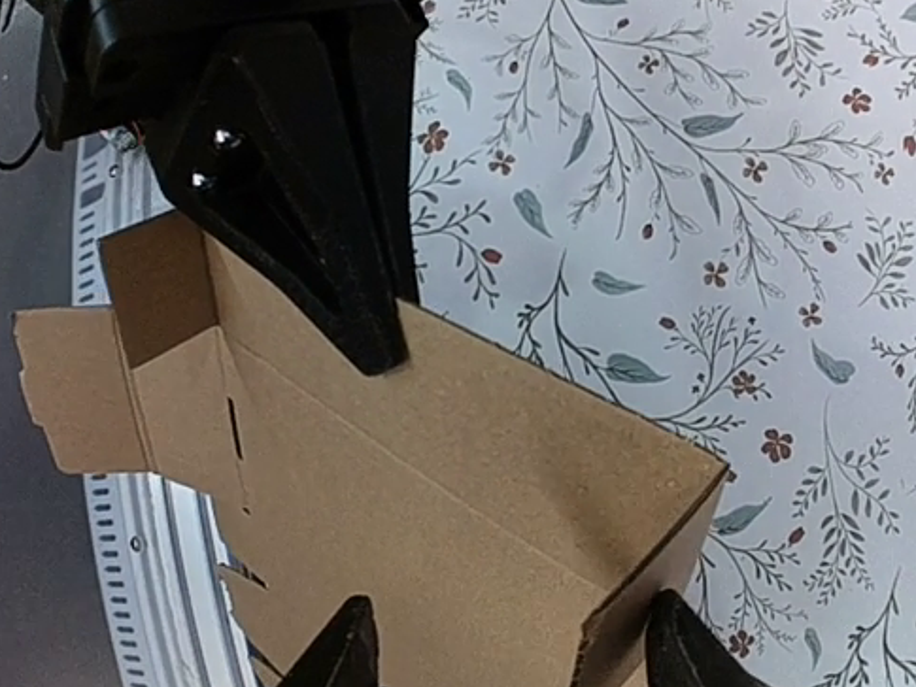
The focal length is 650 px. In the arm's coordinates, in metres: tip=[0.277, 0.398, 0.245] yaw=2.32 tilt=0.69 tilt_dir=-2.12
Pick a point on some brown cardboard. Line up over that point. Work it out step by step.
Brown cardboard: pixel (510, 514)
Where the gripper would land: (551, 573)
Offset right in the picture ≈ -0.009 m
Offset up in the picture ≈ 0.014 m
Picture right, in the arm's axes = (cos(yaw), sin(yaw)) = (cos(2.32), sin(2.32)) = (-0.681, 0.732)
Picture up, in the arm's axes = (-sin(yaw), cos(yaw)) = (-0.732, -0.681)
Move = offset right × picture right + offset up × picture up = -0.009 × (-0.681, 0.732) + 0.014 × (-0.732, -0.681) = (-0.004, -0.016) m
New position = tip + move = (0.277, 0.398) + (-0.004, -0.016) = (0.273, 0.382) m
Distance to move = √((-0.004)² + (-0.016)²) = 0.016 m
Lined up already (within 0.02 m)? 0.016 < 0.02, so yes
